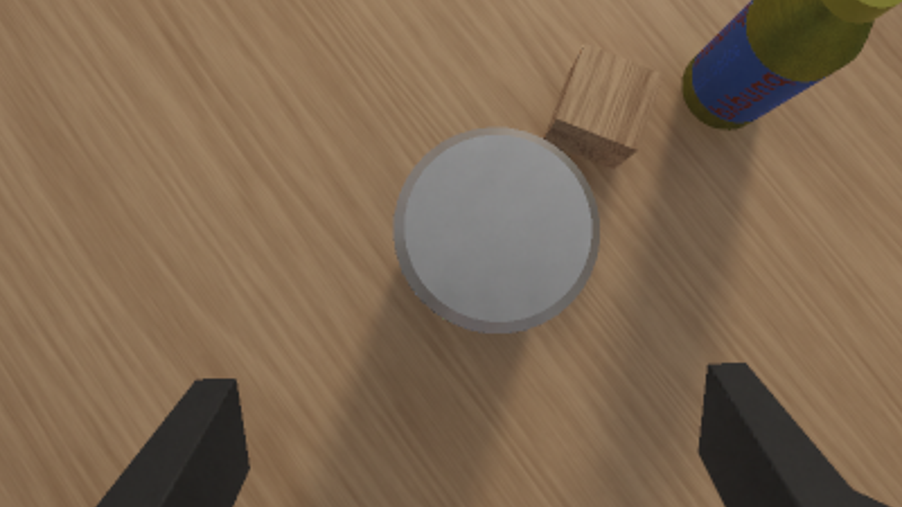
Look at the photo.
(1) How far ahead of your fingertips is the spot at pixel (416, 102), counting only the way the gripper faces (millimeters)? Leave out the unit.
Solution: 241
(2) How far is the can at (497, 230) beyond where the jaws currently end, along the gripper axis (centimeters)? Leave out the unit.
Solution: 11
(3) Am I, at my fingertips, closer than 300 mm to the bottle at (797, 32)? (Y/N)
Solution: Y
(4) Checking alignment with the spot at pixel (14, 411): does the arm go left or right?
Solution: left
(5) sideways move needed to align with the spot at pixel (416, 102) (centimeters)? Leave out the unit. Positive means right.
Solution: -3
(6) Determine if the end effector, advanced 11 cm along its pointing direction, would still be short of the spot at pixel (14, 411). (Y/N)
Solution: Y
